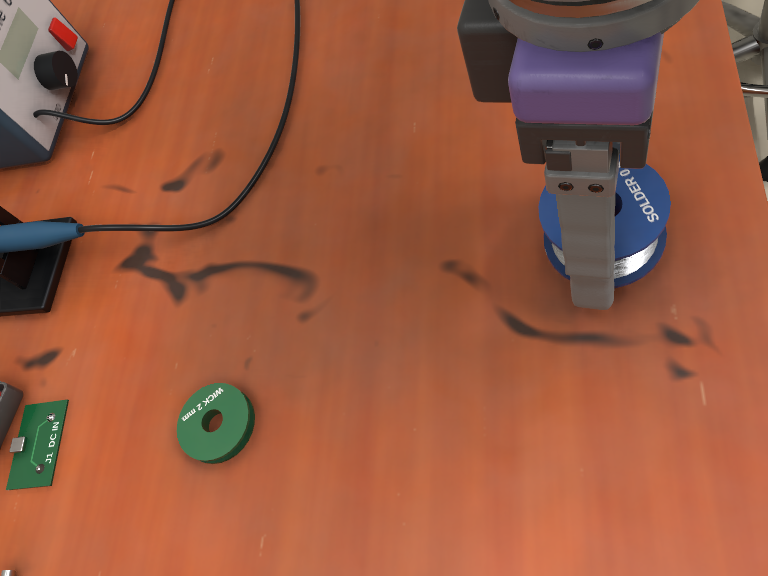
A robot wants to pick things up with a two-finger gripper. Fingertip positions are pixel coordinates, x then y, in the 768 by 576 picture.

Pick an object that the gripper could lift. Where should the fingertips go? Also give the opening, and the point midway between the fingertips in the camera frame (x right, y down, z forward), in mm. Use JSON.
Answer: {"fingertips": [[184, 478], [249, 372]], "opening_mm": 64, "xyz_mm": [-89, 73, 368]}

